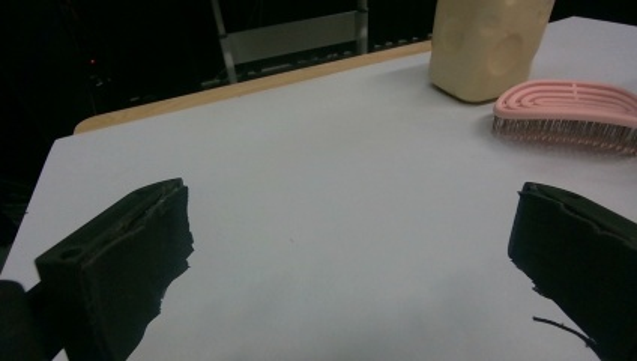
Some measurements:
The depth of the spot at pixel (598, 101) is 26 cm.
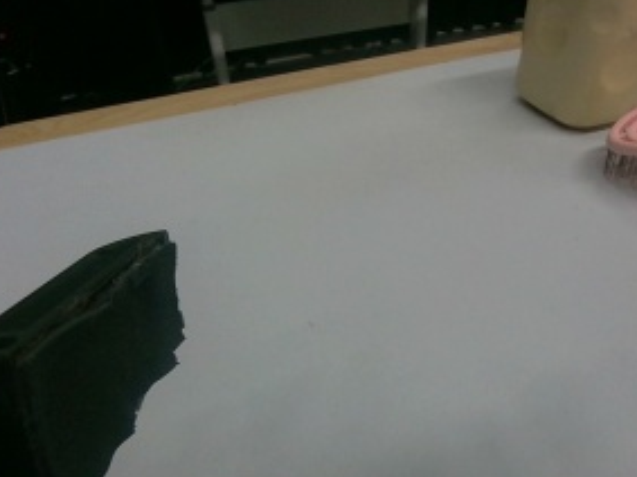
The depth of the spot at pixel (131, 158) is 34 cm.
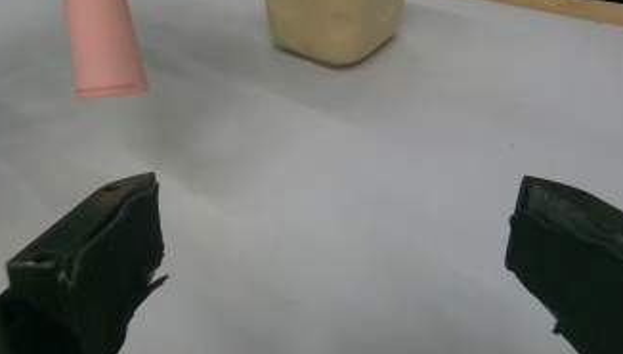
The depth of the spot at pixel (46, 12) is 39 cm.
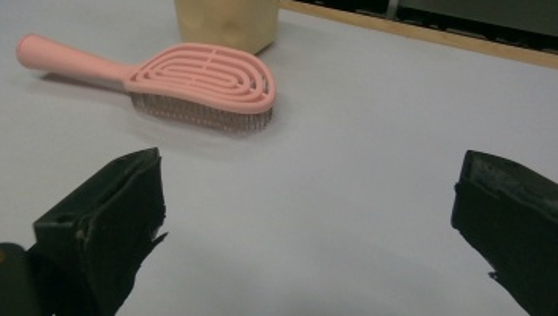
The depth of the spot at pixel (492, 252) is 8 cm.
